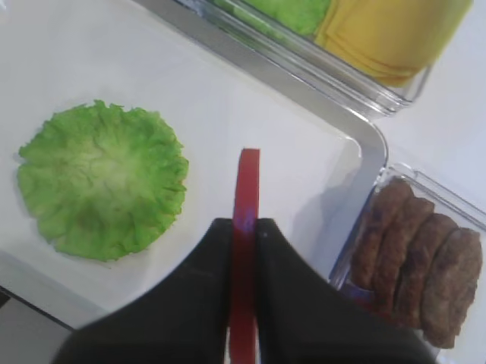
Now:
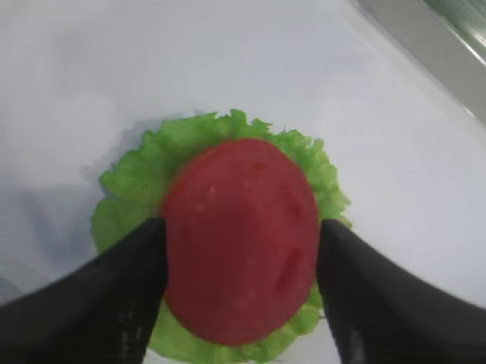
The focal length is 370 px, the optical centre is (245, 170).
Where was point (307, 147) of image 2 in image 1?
[150, 117]
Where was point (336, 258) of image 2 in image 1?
on the gripper
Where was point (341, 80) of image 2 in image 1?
[178, 78]
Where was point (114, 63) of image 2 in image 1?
[25, 88]
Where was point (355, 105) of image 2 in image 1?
[189, 91]
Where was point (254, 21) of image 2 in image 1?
[114, 50]
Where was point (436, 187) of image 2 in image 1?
[253, 135]
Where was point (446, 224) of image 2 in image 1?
[264, 157]
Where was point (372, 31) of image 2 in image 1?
[194, 45]
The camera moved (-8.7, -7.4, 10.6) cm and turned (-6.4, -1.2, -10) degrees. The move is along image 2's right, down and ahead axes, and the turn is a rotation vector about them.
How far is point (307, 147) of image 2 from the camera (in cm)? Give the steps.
Match in image 1: (150, 117)
Lens distortion: small
With the camera's turn undone = (150, 117) rotated by (6.4, 1.2, 10) degrees = (170, 59)
Parallax in x = 170 - 307 = -137 px
Pixels from centre = 170 - 245 = -75 px
Depth = (focal length * move right - pixels from centre * move ahead) / parallax = (370 * (-8.7) - (-75) * 10.6) / (-137) = (-3219 - (-795)) / (-137) = -2424 / (-137) = 17.7 cm
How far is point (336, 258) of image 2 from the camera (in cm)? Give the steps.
Match in image 1: it moves with the camera, so can't triangulate
Depth by eye ~ 11.3 cm
